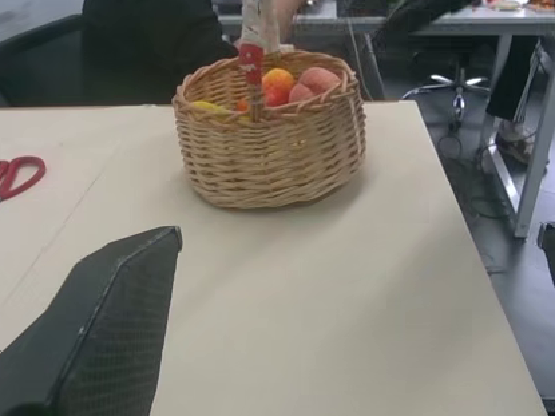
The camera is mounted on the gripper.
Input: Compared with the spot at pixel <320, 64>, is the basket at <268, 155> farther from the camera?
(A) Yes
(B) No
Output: B
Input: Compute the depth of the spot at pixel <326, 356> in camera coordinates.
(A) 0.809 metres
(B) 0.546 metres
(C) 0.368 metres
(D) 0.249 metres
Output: C
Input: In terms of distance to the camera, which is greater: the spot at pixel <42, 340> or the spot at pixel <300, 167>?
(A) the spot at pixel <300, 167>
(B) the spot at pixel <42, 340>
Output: A
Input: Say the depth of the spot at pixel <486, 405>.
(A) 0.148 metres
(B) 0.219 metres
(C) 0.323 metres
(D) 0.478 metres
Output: C
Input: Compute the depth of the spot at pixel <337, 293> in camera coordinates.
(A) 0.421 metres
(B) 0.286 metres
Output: A
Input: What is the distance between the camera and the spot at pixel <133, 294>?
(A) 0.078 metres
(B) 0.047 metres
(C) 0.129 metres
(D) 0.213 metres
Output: A
